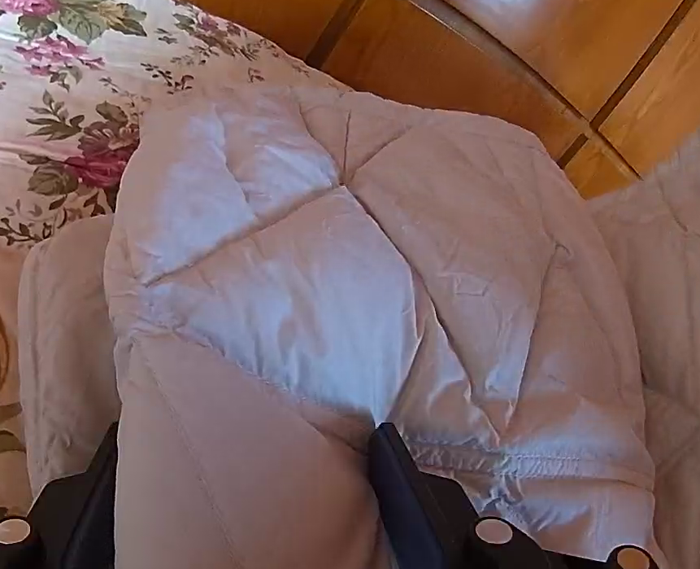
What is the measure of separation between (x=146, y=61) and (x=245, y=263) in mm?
263

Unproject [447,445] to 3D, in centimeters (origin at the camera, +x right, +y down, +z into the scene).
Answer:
(2.7, 4.2, 12.7)

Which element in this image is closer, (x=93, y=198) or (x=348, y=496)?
(x=348, y=496)

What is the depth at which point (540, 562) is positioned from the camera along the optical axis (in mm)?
69

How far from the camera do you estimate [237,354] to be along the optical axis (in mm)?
107

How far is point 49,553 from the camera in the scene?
0.060m

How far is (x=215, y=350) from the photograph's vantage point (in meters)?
0.105

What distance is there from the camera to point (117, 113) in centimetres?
23.9

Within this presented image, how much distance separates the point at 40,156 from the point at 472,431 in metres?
0.201

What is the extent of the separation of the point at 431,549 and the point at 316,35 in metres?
0.530

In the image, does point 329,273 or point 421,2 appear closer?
point 329,273

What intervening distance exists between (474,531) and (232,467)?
46 mm

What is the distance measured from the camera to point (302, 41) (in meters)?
0.503

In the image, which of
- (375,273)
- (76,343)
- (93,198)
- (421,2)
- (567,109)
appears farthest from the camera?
(567,109)

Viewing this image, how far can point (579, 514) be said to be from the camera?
0.127 metres

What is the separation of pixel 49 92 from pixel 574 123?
2.152 feet

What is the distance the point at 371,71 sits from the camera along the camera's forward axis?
21.45 inches

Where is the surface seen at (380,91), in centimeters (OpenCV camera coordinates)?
(4.2, -22.6, 56.5)

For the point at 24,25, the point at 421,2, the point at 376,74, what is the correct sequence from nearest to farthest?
the point at 24,25
the point at 421,2
the point at 376,74

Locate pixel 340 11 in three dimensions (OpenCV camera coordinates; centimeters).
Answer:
(0.1, -29.2, 48.7)

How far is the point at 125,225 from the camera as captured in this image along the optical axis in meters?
0.112

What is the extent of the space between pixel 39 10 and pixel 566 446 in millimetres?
400
